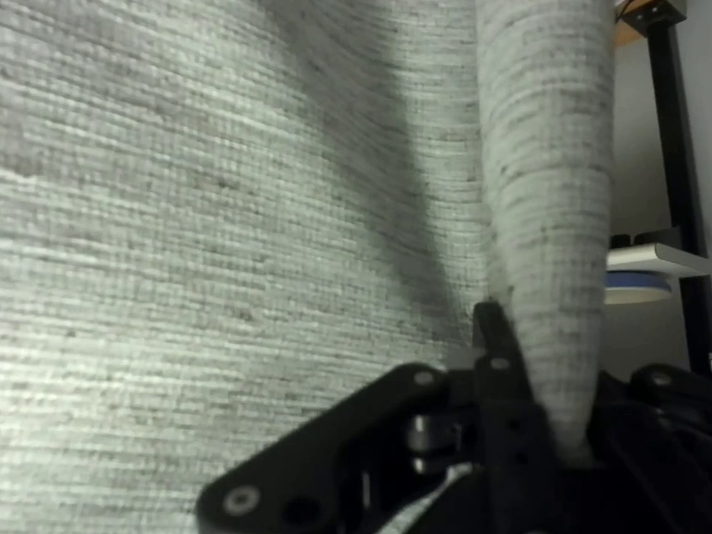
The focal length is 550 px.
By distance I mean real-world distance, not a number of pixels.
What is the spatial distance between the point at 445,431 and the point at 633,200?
4.535 ft

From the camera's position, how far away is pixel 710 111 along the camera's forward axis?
3.946 ft

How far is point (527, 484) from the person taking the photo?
80 mm

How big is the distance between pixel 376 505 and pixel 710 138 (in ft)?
4.592

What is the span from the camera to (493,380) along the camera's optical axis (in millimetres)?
118

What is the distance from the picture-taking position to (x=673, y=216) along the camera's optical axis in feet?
4.037

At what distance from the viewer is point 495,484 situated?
0.080m

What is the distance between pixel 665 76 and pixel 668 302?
53.8 centimetres

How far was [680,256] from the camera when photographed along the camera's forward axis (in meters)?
1.063

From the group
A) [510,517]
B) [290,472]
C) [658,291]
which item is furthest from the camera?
[658,291]

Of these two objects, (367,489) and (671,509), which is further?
(367,489)

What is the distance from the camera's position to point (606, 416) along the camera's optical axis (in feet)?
0.318

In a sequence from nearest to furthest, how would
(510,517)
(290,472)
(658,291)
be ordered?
(510,517), (290,472), (658,291)

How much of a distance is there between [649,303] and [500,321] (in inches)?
49.78

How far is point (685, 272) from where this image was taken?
1124 millimetres

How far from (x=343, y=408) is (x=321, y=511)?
0.083ft

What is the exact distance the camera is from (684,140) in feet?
4.009

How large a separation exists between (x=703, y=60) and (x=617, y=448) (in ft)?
4.764

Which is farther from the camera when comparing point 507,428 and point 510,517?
point 507,428

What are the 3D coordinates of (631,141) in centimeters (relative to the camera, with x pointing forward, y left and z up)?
(133.1, -69.1, 31.4)

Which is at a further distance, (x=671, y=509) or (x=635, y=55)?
(x=635, y=55)

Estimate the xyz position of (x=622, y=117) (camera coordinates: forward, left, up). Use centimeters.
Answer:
(135.6, -68.0, 38.3)

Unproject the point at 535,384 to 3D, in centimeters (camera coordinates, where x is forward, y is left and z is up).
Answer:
(11.8, -4.0, -2.6)
